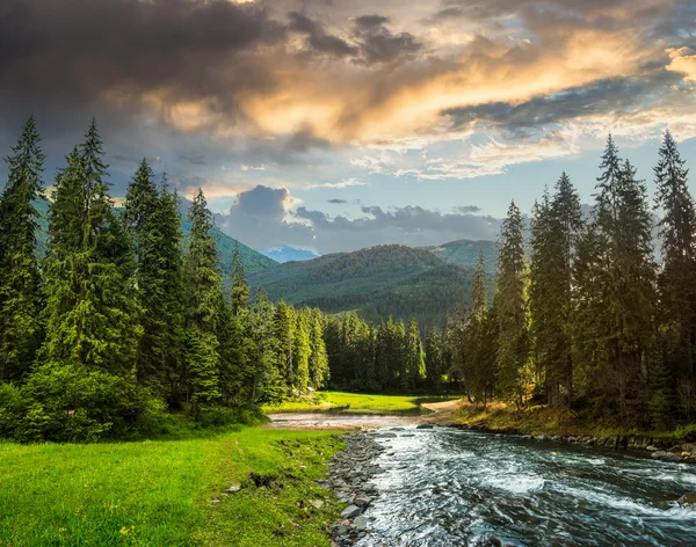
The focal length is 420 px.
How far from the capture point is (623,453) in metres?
29.9

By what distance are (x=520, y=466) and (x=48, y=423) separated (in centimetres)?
2715

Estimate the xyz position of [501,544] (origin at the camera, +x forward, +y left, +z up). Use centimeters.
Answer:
(1365, -494, -870)

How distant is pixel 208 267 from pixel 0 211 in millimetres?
16569

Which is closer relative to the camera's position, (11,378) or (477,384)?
(11,378)

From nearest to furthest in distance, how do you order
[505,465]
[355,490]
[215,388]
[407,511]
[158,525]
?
1. [158,525]
2. [407,511]
3. [355,490]
4. [505,465]
5. [215,388]

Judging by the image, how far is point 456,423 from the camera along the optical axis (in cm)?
5547

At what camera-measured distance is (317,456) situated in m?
30.0

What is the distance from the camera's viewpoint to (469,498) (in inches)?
744

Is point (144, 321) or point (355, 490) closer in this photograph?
point (355, 490)

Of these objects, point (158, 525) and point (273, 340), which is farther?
point (273, 340)

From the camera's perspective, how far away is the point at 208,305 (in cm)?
3881

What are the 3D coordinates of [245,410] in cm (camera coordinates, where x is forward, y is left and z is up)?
(4900, 1184, -1586)

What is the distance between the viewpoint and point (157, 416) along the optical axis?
3042 centimetres

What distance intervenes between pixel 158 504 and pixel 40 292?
28902mm

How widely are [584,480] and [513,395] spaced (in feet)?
88.4

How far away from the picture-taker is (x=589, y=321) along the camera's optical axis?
125 feet

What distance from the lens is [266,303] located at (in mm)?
64438

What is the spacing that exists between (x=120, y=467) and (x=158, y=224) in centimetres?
2473

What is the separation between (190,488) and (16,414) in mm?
15104

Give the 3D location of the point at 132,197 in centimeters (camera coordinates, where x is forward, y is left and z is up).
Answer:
(3672, 1860, 657)

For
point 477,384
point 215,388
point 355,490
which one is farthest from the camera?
point 477,384

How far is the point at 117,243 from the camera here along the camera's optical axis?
105 feet
